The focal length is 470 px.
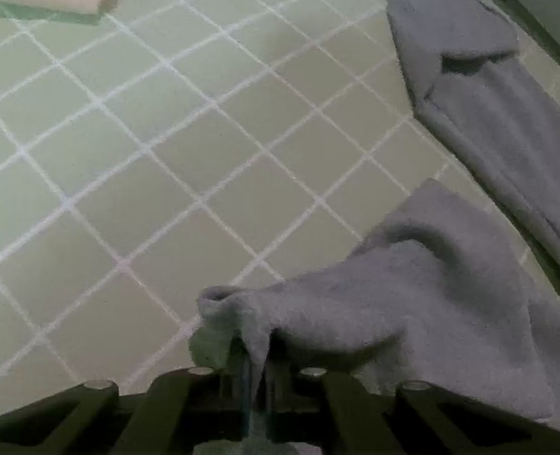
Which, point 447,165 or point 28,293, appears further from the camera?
point 447,165

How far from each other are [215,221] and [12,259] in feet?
0.29

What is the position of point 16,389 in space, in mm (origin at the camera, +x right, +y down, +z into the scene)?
(-97, 60, 147)

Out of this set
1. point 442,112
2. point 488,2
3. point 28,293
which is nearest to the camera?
point 28,293

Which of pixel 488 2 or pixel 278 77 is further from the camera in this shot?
pixel 488 2

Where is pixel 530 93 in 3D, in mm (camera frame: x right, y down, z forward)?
(200, -108, 328)

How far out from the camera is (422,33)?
307mm

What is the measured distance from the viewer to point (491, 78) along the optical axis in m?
0.32

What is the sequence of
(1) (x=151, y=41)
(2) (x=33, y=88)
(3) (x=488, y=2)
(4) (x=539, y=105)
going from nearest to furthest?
(2) (x=33, y=88)
(1) (x=151, y=41)
(4) (x=539, y=105)
(3) (x=488, y=2)

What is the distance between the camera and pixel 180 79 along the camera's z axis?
232 millimetres

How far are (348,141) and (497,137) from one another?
0.397 feet

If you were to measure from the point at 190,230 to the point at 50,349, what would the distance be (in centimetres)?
7.7

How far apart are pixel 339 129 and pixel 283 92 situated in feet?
0.12

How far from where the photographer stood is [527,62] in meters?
0.37

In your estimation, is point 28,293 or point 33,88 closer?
point 28,293

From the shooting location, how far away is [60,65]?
0.705 feet

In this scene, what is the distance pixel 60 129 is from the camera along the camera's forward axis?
0.20 metres

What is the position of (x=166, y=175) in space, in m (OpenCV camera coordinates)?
(-0.051, -0.023, 0.206)

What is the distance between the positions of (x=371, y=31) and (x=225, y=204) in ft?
0.59

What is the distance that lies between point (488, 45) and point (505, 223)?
0.16 meters

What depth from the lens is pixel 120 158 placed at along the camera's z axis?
0.663 ft

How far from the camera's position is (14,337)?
15.5 centimetres

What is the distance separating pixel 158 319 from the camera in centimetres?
17.7
